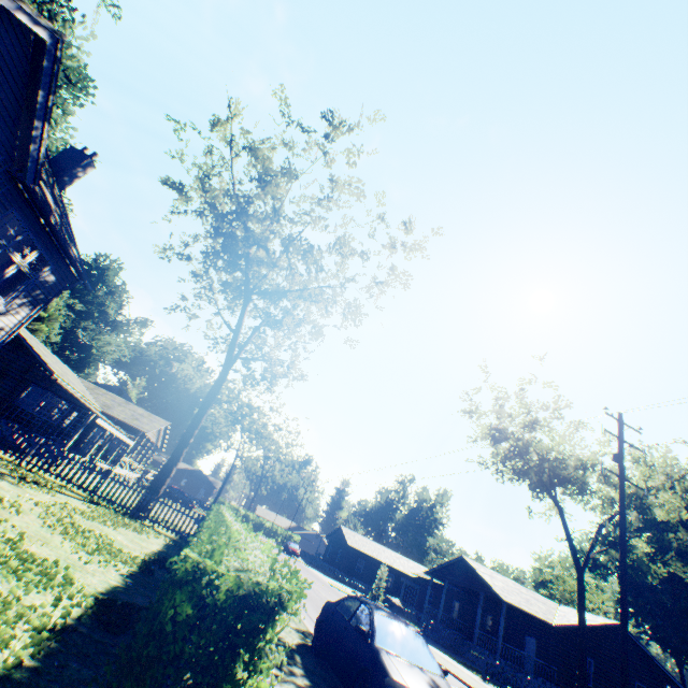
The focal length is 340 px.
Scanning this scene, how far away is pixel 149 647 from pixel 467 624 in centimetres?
4139

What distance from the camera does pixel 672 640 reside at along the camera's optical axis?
32.8 m

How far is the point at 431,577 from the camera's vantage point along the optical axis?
33844 mm

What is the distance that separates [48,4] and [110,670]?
5095 centimetres

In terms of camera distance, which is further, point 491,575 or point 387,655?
point 491,575

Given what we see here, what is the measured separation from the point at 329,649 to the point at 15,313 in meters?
13.9

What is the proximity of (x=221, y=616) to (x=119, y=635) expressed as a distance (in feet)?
12.7

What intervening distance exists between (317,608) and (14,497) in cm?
1290

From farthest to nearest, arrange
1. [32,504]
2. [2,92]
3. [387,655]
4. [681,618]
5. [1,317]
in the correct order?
1. [681,618]
2. [1,317]
3. [32,504]
4. [2,92]
5. [387,655]

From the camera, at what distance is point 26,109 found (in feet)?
28.3

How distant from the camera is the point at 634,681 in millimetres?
25969

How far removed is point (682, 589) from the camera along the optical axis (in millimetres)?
33844

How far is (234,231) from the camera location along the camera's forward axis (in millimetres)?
20906

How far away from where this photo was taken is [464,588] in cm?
3105

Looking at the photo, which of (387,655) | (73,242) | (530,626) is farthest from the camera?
(530,626)

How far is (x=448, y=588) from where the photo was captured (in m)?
38.1

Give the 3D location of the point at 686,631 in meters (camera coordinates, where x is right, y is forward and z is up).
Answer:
(31.97, 32.12, -26.85)

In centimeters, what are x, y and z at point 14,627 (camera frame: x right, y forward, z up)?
(-391, 409, -336)

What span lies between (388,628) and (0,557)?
7.19 m

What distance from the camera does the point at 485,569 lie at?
98.6 ft

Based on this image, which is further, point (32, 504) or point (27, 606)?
point (32, 504)

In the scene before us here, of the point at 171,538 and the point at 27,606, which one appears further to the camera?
the point at 171,538

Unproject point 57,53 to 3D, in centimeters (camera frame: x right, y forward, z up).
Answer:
(-677, 813, 687)
